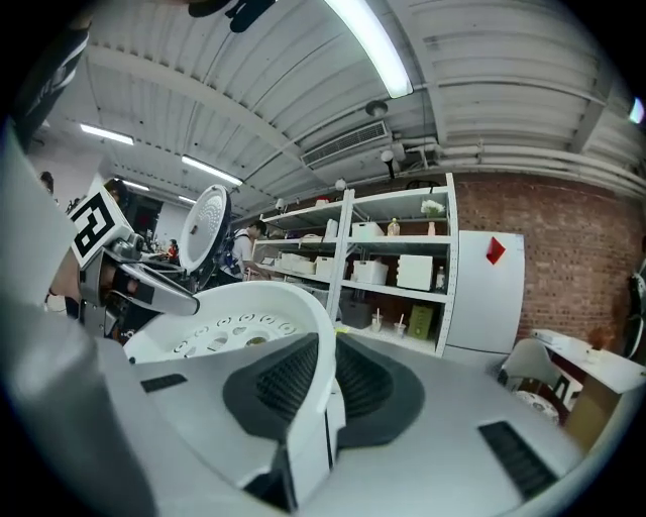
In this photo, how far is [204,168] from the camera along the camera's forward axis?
1.924 metres

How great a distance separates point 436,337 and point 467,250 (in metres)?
0.765

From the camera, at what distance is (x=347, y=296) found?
5.742ft

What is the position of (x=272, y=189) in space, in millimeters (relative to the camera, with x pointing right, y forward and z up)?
(-1327, 3377, 1691)

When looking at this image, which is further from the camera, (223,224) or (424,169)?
(424,169)

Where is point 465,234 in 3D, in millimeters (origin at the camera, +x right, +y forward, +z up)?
(992, 859, 175)

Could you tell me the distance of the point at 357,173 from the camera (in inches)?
77.49

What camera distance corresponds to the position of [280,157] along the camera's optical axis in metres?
2.221

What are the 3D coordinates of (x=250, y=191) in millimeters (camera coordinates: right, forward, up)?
(-1987, 3545, 1774)

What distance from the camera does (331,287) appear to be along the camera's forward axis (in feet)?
4.748

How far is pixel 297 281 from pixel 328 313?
666 mm

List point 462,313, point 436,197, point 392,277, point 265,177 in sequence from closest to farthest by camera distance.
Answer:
point 462,313, point 436,197, point 392,277, point 265,177

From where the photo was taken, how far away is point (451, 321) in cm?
82.7

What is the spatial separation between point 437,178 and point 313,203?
2060 millimetres

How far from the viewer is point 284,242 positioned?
6.788ft

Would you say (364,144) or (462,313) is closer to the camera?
(462,313)

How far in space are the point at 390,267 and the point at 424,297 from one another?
80.6cm

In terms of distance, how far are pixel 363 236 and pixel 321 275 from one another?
61.2cm

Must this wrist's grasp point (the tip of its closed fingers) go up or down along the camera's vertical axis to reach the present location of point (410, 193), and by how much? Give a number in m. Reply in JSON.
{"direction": "up", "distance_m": 0.603}

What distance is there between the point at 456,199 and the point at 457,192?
0.319ft

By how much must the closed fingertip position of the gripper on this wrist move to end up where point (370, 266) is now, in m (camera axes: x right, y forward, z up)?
(0.413, 1.267, -0.010)

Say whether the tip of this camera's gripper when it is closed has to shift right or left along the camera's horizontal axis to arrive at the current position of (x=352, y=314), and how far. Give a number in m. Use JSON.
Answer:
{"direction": "right", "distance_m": 0.236}

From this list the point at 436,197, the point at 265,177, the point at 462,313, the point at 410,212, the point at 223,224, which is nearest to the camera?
the point at 223,224

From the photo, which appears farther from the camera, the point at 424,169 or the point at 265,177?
the point at 265,177

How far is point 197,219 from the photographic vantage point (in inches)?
15.53

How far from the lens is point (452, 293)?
2.720 feet

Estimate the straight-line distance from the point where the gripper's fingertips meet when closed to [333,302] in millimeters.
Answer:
1358
